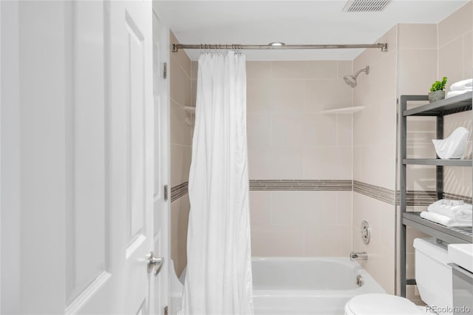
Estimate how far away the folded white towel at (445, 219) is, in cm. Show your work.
Edges: (419, 215), (471, 226)
Real span: about 27.5 cm
Apparent span = sqrt((471 - 419)^2 + (226 - 215)^2) = 53 px
Focal length: about 310 px
Depth = focal length * real span / apparent span = 310 * 27.5 / 53 = 160.8 cm
